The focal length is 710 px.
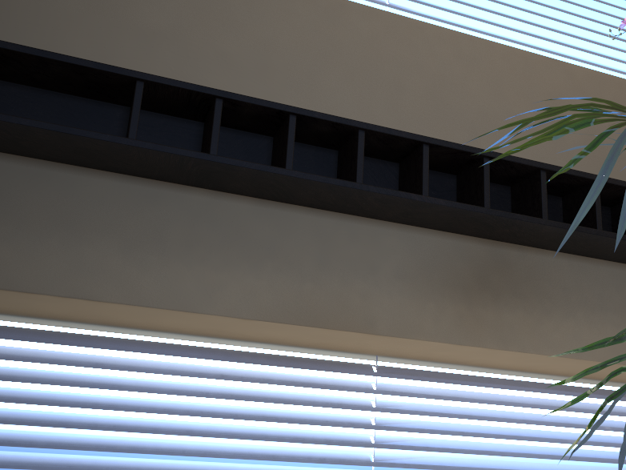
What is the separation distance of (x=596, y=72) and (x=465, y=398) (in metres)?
1.36

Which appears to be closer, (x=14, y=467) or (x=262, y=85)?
(x=14, y=467)

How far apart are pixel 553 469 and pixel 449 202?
3.92ft

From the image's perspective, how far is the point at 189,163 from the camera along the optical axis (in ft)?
6.26

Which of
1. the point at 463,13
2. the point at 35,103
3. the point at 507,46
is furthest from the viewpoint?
the point at 463,13

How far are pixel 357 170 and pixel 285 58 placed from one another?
1.66ft

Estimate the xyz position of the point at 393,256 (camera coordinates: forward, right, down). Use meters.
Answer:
(2.22, 0.25, 0.07)

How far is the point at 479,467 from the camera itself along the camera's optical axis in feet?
8.18

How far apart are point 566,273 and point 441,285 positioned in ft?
1.64

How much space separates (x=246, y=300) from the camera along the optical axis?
2023 millimetres

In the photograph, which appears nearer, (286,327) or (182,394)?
(286,327)

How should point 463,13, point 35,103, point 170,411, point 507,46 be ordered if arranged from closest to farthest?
point 35,103, point 170,411, point 507,46, point 463,13

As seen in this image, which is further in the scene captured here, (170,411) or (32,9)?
(170,411)

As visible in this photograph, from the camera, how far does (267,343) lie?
2.38 metres

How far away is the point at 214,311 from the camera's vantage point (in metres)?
1.98

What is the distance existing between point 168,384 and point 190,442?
193 millimetres

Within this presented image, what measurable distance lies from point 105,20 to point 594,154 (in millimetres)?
1764

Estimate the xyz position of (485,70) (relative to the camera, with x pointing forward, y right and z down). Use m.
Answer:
(2.56, 0.62, -0.59)

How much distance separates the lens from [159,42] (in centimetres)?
216

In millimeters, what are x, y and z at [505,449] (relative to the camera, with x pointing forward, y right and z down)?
(2560, 704, 784)

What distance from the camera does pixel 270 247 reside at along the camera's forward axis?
6.86 ft

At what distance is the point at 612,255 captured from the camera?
2.44 m

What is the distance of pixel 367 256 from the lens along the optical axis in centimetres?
219
